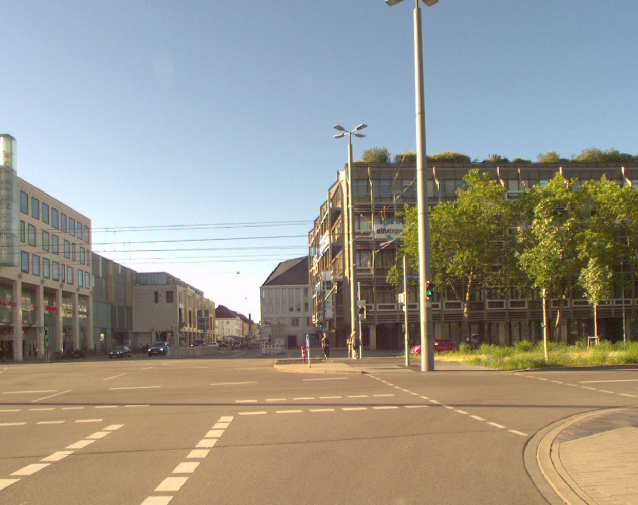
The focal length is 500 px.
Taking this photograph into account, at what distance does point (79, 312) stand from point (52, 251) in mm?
10984

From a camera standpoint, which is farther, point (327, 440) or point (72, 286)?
point (72, 286)

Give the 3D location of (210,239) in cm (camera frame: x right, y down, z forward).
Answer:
(-589, -61, 2656)

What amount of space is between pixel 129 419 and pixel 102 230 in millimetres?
16564

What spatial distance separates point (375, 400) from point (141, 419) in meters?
5.10

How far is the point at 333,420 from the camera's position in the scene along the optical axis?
8528 millimetres

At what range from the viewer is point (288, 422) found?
327 inches

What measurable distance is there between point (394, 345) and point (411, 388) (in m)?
49.4

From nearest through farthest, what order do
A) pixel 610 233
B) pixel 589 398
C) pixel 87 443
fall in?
pixel 87 443, pixel 589 398, pixel 610 233

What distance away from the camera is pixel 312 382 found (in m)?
14.7

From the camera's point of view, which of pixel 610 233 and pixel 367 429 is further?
pixel 610 233

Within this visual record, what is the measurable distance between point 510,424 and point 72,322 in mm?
72663

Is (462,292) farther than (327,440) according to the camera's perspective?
Yes

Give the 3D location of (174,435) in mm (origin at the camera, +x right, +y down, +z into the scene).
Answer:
(-2259, 2770, 7230)

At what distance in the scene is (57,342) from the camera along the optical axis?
208 feet

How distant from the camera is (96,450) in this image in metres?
6.29

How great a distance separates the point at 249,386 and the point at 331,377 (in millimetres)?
3064

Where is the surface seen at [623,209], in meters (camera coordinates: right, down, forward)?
(25.74, -3.31, 45.33)

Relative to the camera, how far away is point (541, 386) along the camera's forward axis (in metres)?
13.5

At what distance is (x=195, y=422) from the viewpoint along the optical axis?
27.4ft

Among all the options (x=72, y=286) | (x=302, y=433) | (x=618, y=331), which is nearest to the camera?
(x=302, y=433)

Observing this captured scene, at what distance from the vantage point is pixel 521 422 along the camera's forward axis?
831cm

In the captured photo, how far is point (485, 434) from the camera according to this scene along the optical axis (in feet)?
23.9
